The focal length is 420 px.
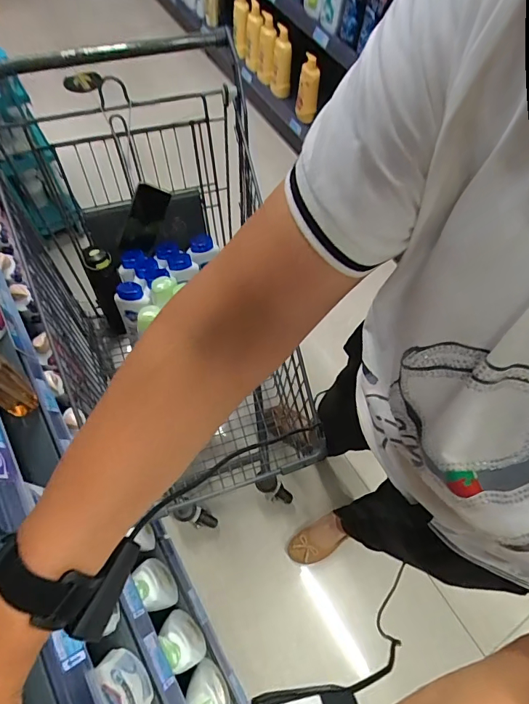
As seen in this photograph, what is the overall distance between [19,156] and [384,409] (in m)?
1.424

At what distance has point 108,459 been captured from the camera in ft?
0.864

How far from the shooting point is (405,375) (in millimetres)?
320

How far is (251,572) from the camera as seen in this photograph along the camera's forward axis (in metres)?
1.148

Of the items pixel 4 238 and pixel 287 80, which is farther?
pixel 287 80

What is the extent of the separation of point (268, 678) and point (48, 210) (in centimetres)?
157.9

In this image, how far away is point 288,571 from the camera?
1168 mm

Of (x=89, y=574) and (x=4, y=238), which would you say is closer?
(x=89, y=574)

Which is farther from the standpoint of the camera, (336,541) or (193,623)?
(336,541)

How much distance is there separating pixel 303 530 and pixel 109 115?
1100 millimetres

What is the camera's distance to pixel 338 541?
1.186 metres

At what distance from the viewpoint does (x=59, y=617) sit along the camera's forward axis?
26.1 cm

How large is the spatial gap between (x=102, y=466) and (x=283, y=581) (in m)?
1.055

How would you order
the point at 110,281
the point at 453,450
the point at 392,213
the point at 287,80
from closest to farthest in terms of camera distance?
the point at 392,213, the point at 453,450, the point at 110,281, the point at 287,80

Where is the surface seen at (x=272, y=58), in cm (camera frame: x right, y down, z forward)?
(3.3, -114.5, 164.2)

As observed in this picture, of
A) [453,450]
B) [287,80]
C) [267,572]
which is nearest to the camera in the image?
[453,450]

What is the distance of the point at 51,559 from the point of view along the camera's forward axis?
25.4 centimetres

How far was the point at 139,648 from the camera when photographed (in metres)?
0.677

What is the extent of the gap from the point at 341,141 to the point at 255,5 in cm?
164.4

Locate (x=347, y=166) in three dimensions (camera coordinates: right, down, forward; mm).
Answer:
(42, -94, 214)

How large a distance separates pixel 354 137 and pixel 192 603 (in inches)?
43.06

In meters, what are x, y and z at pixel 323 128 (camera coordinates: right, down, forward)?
(0.031, -0.118, 0.223)

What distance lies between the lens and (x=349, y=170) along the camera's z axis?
0.704 feet
